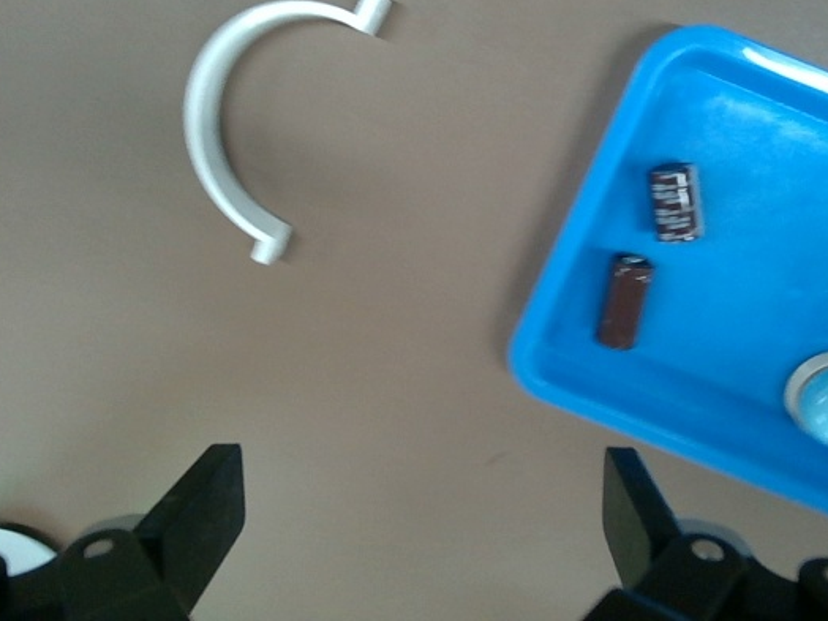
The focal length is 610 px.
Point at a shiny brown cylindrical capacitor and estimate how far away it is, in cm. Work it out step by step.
Position in the image: (675, 179)
Opposite edges: (671, 165), (679, 240)
Apparent size = √((679 - 671)² + (240 - 165)²) = 75 px
Real size ≈ 4.7 cm
Distance = focal length × real size / apparent size = 610 × 4.7 / 75 = 38.2 cm
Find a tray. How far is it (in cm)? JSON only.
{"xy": [827, 174], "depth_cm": 38.7}
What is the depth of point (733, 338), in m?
0.428
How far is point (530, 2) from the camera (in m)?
0.380
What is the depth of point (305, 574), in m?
0.546
